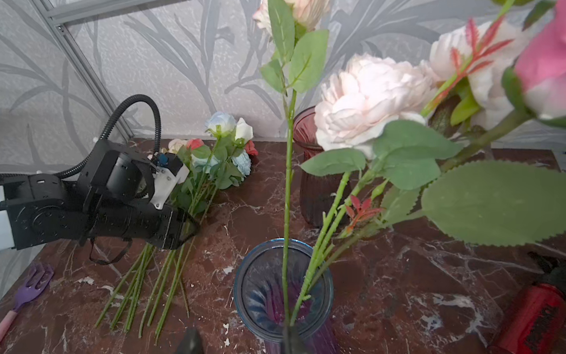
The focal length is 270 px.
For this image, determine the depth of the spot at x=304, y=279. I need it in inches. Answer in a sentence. In this image, the depth of the spot at x=304, y=279 is roughly 11.3 inches.
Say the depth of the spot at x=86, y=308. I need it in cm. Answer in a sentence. From where the picture was taken, the spot at x=86, y=308 is about 50.8 centimetres away.
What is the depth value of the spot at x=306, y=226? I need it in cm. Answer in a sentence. The spot at x=306, y=226 is at a depth of 57.7 centimetres.
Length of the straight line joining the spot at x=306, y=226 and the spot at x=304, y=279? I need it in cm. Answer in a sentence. The direct distance between the spot at x=306, y=226 and the spot at x=304, y=279 works out to 29.1 centimetres.
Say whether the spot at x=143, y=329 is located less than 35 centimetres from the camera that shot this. no
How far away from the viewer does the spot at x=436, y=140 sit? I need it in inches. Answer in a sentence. From the lens, the spot at x=436, y=140 is about 6.3 inches away.
